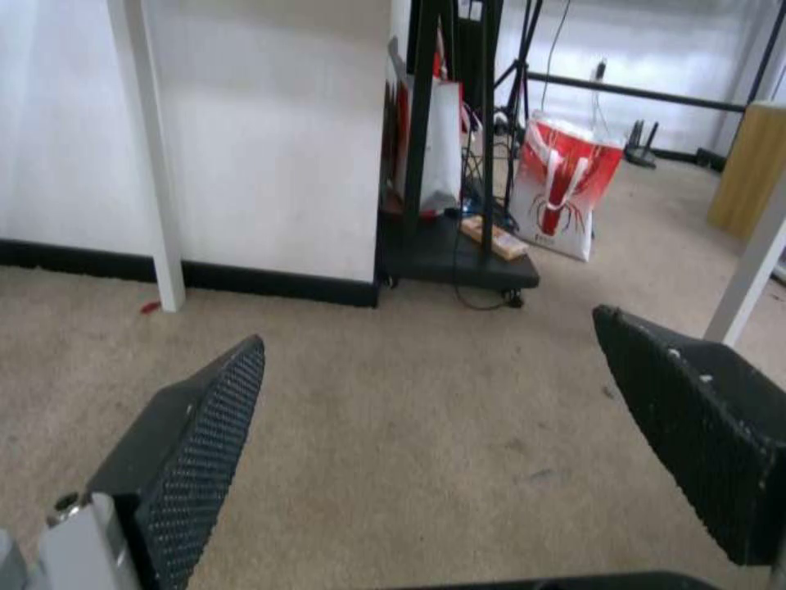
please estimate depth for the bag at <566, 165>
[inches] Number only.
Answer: 48.7
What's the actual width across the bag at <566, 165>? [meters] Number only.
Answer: 0.256
